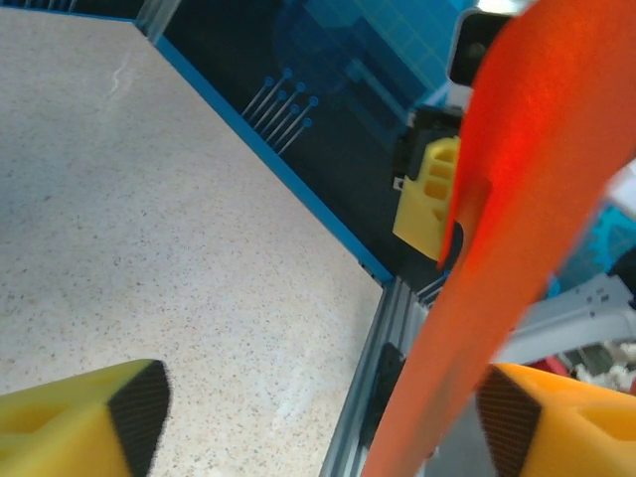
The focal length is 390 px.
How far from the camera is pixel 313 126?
0.779 metres

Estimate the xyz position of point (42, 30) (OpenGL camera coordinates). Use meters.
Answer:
(-0.390, 0.294, -0.543)

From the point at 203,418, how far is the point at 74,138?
0.364 metres

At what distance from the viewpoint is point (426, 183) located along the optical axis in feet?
0.601

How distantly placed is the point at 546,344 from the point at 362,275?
1.157ft

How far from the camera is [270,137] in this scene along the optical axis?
816mm

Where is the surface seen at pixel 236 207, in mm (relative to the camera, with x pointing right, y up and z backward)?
(-128, 48, -607)

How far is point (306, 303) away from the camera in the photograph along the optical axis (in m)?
0.587

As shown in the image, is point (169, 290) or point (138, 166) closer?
point (169, 290)

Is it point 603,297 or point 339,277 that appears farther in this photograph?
point 339,277

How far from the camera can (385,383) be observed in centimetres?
58.2

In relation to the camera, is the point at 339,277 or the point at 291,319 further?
the point at 339,277

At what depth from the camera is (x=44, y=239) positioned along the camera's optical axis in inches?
14.66

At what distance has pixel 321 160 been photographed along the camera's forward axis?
80.1cm

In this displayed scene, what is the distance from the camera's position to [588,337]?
437mm

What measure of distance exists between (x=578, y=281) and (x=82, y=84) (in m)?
0.846

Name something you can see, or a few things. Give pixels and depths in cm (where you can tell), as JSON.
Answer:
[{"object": "speckled table", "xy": [149, 219], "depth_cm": 47.6}, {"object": "sheet", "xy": [517, 199]}]

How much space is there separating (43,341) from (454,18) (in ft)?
2.297
